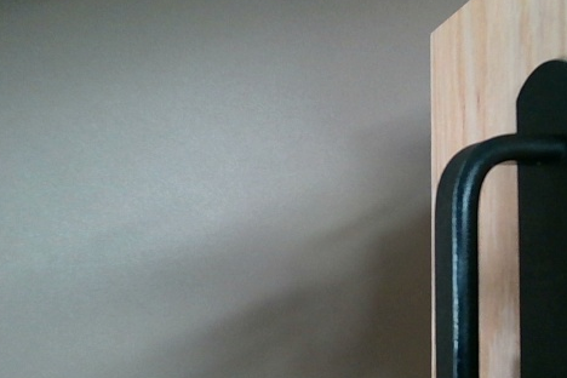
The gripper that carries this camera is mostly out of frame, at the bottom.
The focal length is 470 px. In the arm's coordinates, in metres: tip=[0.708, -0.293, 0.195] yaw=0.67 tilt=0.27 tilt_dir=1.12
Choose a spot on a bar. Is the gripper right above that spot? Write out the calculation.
Bar: pixel (456, 326)
Going straight down, the gripper lands at: (263, 281)
Gap right in the image ≈ 0.025 m
Gap up in the image ≈ 0.030 m (measured parallel to the ground, though from here the point appears below the landing spot)
Image right, in the arm's axes = (cos(yaw), sin(yaw)) = (cos(0.67), sin(0.67)) = (0.784, 0.621)
Image up, in the arm's axes = (-sin(yaw), cos(yaw)) = (-0.621, 0.784)
Move = gap right * image right + gap up * image up = 0.025 * (0.784, 0.621) + 0.030 * (-0.621, 0.784) = (0.001, 0.039) m
New position = tip + move = (0.708, -0.293) + (0.001, 0.039) = (0.709, -0.254) m
Length of the move = sqrt(0.001^2 + 0.039^2) = 0.039 m
Lined up (within 0.02 m)? 0.039 >= 0.02, so no
